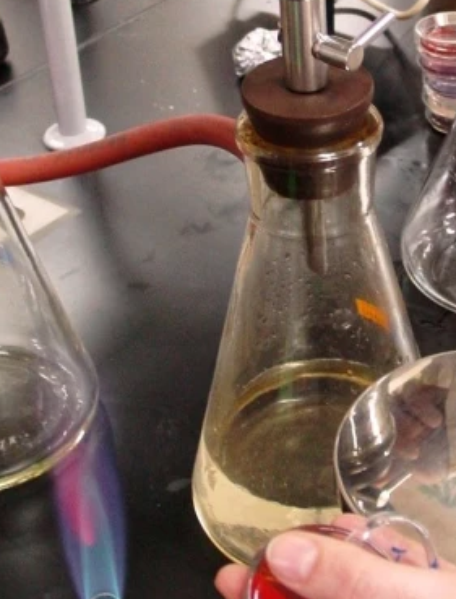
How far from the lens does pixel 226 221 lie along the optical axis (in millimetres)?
736

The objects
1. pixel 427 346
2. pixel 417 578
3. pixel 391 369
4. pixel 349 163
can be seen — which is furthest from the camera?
pixel 427 346

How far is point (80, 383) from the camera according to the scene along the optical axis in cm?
57

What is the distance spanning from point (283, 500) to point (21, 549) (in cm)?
13

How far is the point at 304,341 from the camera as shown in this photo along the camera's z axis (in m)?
0.49

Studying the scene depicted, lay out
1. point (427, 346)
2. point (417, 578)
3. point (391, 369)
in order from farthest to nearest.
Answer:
point (427, 346) → point (391, 369) → point (417, 578)

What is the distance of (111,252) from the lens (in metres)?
0.72

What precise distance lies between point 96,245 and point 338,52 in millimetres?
357

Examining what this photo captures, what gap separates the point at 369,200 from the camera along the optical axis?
0.46m

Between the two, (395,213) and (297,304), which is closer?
(297,304)

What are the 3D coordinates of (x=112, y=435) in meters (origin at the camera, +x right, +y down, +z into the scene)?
(-0.06, 0.07, 0.57)

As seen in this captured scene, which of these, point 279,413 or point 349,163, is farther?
point 279,413

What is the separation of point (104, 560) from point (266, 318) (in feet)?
0.44

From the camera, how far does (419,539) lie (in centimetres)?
39

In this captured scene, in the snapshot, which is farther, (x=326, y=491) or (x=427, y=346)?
(x=427, y=346)

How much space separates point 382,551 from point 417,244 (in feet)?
1.03

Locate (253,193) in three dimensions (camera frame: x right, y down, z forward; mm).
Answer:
(11, -43, 456)

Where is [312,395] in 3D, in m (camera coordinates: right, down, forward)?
(0.04, 0.04, 0.50)

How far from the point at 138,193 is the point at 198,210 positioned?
5cm

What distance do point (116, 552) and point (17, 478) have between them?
0.06 m

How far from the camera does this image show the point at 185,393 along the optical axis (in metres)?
0.60

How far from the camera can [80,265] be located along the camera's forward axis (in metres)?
0.71

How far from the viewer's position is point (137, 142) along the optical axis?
0.67m
